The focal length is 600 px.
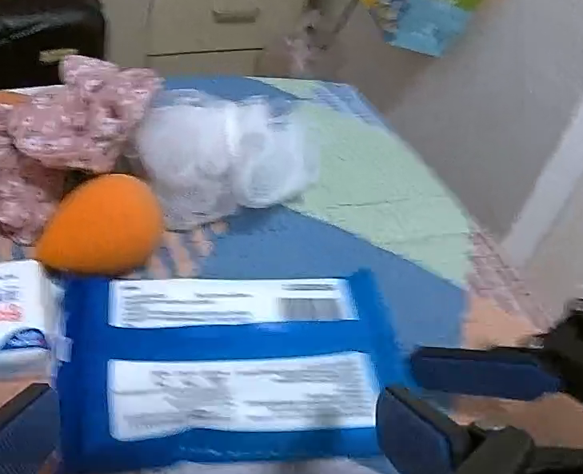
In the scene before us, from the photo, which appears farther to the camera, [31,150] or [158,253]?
[158,253]

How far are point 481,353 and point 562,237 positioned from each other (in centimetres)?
79.2

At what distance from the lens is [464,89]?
0.87 meters

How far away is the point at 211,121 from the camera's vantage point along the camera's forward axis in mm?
255

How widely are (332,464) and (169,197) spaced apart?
132 millimetres

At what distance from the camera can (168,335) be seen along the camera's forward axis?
0.664 feet

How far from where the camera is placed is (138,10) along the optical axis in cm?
100.2

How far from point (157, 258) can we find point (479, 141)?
0.71m

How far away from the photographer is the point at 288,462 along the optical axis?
0.20 metres

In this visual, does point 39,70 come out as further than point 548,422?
Yes

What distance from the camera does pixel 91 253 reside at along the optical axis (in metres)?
0.22

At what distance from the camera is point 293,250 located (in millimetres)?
282

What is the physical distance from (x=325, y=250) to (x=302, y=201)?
0.04 m

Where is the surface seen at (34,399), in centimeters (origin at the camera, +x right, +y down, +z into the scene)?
(-5.4, 3.5, 11.5)

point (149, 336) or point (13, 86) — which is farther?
point (13, 86)

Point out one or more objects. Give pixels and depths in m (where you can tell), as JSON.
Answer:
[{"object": "white mesh pouf", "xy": [229, 161]}, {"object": "blue wipes pack", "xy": [221, 368], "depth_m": 0.197}, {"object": "floral scrunchie", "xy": [45, 145], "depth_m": 0.223}, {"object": "orange sponge", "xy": [101, 225], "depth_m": 0.221}]

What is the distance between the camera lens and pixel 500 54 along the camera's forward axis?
0.79 m

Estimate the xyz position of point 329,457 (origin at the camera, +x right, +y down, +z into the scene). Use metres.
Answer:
(0.015, 0.079, 0.206)
